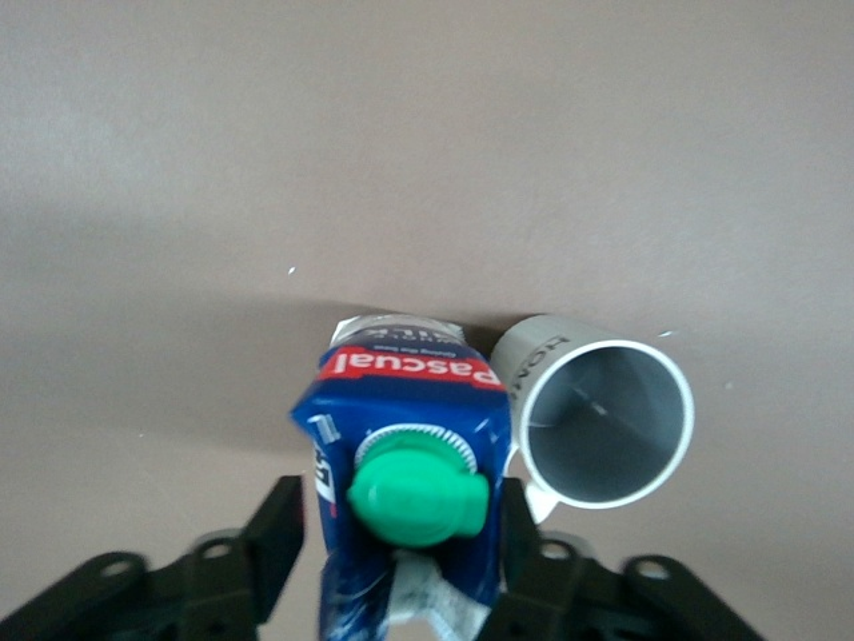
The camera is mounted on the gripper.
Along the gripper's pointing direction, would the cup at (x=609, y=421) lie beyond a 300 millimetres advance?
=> no
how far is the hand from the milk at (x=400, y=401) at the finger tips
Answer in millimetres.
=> 49 millimetres
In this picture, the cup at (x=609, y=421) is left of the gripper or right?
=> right
